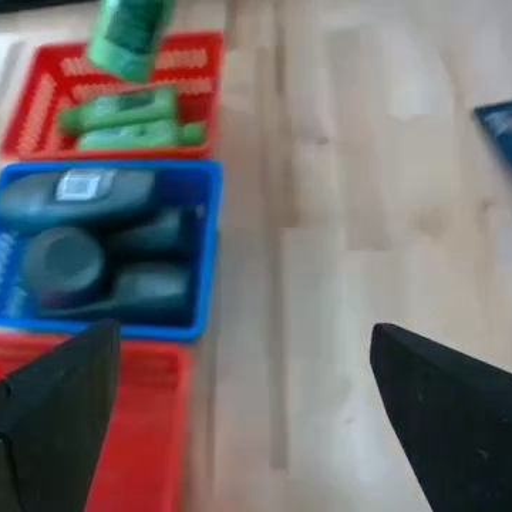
Which side of the green bottle @ column 135, row 33 do I put my fingers on to slide it farther from the gripper, left or right, in the camera view?
right

If the wrist camera were remounted upside down, on which side of the green bottle @ column 135, row 33 would the gripper show up in its photos, right or left?
left

Would taping a card over the right half of the image leave the red basket @ column 66, row 80 mostly uncovered?
yes

